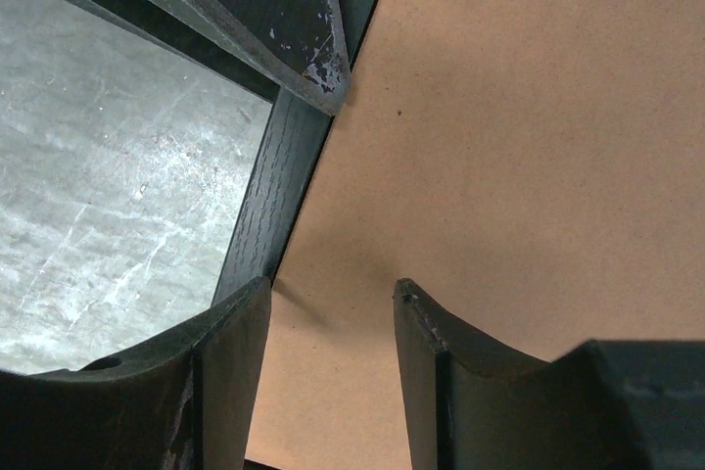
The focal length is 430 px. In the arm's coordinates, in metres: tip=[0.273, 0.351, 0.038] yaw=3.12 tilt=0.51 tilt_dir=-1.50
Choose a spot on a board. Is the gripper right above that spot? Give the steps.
Board: at (533, 175)
Where the gripper would land: (334, 274)
Gap right in the picture ≈ 0.068 m
Gap up in the picture ≈ 0.037 m
Picture right, in the arm's axes = (cos(yaw), sin(yaw)) = (cos(3.12), sin(3.12)) = (-1.000, 0.022)
Picture up, in the arm's axes = (-sin(yaw), cos(yaw)) = (-0.022, -1.000)
Move = gap right * picture right + gap up * picture up = 0.068 * (-1.000, 0.022) + 0.037 * (-0.022, -1.000) = (-0.069, -0.036) m
Target = tip + move = (0.273, 0.351) + (-0.069, -0.036) = (0.204, 0.315) m
Distance to move = sqrt((-0.069)^2 + (-0.036)^2) = 0.078 m
Lined up (within 0.02 m)? 0.078 >= 0.02, so no
